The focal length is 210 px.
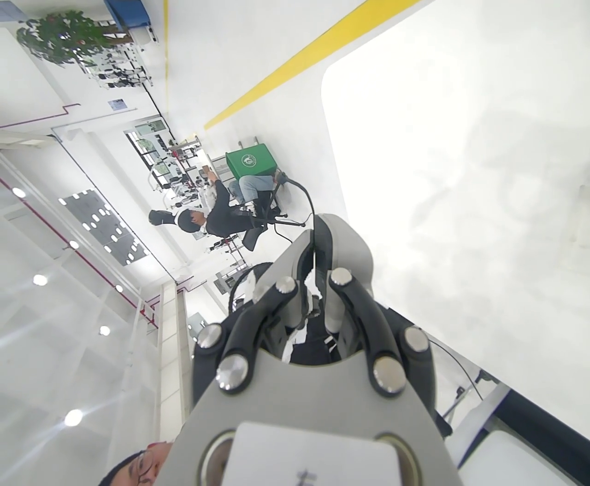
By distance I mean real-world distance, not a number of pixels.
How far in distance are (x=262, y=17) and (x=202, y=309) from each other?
24.028ft

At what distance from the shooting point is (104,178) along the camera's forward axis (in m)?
5.534

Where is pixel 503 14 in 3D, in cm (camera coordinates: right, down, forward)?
(16.9, -18.9, 18.0)

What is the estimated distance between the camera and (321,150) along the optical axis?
5.032 ft

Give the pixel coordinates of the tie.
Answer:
(313, 210)

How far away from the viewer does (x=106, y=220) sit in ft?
18.670

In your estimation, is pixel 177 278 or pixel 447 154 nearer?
pixel 447 154

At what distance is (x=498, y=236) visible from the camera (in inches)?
10.56

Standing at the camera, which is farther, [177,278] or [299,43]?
[177,278]

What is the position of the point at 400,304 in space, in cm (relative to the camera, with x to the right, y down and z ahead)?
(21.8, 19.1, 50.7)

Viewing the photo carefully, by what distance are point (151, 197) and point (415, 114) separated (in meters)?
7.672

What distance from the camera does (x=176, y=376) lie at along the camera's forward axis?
513.2 cm

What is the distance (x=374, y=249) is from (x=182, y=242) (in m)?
7.317

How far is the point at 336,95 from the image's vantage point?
37.3 cm

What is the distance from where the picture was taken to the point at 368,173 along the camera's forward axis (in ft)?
1.313

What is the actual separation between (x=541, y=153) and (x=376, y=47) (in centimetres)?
23.5

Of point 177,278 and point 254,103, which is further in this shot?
point 177,278

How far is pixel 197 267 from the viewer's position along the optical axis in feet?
21.815
